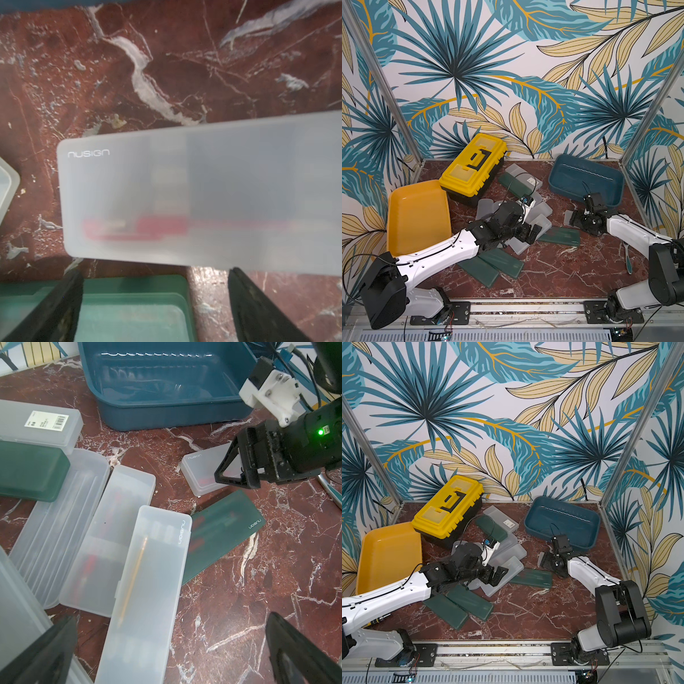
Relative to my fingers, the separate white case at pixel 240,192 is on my right.
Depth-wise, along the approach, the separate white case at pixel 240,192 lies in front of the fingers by 0.9 in.
